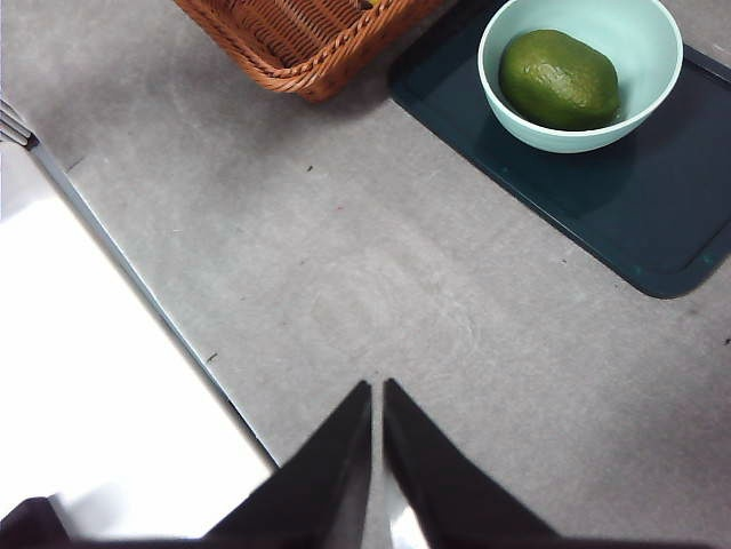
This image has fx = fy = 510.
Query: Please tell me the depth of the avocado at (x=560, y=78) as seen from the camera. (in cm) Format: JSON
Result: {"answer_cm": 32.6}
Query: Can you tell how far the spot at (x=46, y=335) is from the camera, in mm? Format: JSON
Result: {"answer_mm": 392}
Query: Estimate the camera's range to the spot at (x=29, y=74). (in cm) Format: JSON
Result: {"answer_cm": 49.1}
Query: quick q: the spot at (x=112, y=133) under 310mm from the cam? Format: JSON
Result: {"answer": false}
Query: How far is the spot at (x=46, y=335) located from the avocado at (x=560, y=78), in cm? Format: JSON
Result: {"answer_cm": 40.9}
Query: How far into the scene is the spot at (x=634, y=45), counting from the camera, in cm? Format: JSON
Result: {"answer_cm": 34.1}
